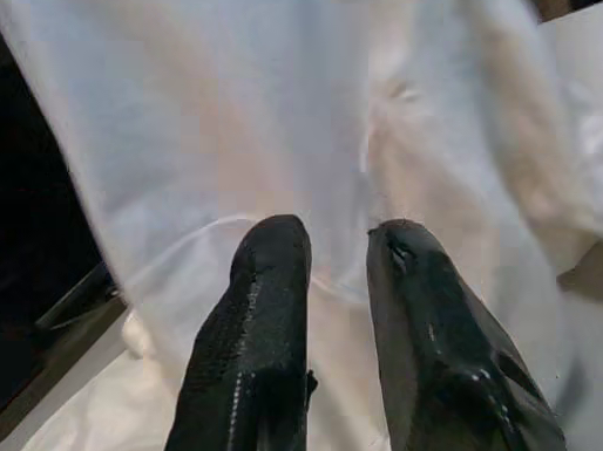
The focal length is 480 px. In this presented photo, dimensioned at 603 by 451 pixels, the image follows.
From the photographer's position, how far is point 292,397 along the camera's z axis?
0.198 ft

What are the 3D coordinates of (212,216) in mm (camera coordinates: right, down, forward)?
(-30, -3, 161)

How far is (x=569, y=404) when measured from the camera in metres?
0.202

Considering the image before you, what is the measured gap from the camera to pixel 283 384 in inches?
2.36

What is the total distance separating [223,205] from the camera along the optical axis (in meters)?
0.161

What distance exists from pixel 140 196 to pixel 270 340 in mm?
112

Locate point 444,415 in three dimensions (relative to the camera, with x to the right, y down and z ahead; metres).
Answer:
(0.018, 0.024, 0.062)

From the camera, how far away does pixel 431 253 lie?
0.076 m

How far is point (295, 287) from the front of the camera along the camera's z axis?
2.88 inches

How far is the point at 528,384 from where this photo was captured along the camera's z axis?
0.063m

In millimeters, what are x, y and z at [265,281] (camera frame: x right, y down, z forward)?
(-5, 8, 72)

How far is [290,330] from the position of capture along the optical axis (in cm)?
6.6

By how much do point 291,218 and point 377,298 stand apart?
2.3cm

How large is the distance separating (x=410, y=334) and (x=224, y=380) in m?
0.026

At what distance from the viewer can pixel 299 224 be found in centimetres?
9.5
